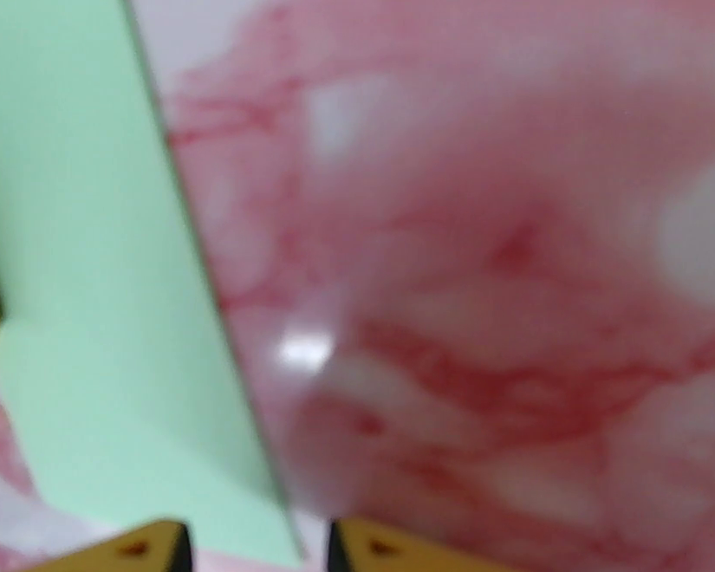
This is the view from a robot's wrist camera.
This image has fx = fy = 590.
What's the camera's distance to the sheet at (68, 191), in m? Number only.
0.102
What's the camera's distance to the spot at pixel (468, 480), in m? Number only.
0.081
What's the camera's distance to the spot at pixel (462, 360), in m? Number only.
0.076
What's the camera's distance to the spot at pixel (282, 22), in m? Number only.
0.072
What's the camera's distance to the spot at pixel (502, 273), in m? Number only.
0.070
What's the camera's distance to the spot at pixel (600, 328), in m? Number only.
0.066
